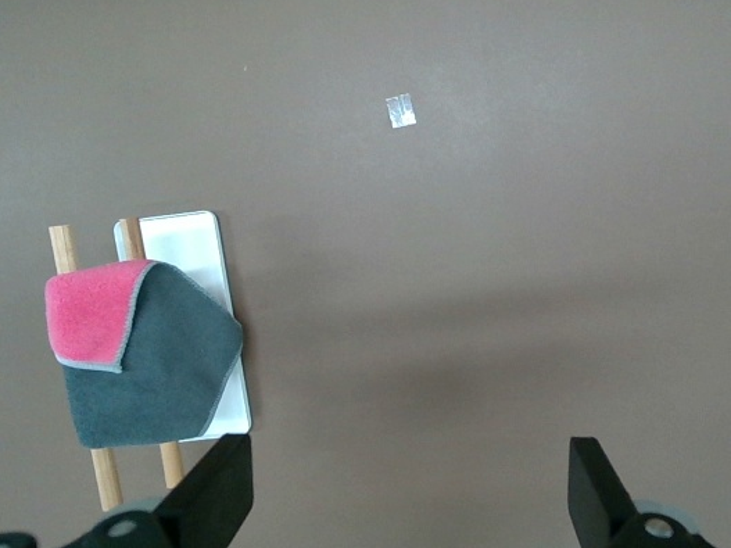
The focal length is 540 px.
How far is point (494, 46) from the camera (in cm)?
52.8
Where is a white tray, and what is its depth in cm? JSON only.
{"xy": [185, 240], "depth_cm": 55.2}
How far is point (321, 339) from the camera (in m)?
0.563
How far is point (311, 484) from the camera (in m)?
0.579
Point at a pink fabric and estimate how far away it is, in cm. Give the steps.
Location: (89, 303)
Opposite edges: (87, 368), (100, 266)
Apparent size = sqrt((100 - 87)^2 + (368 - 266)^2) = 103 px
Real size: about 8.2 cm
Depth = focal length * real size / apparent size = 540 * 8.2 / 103 = 43.0 cm
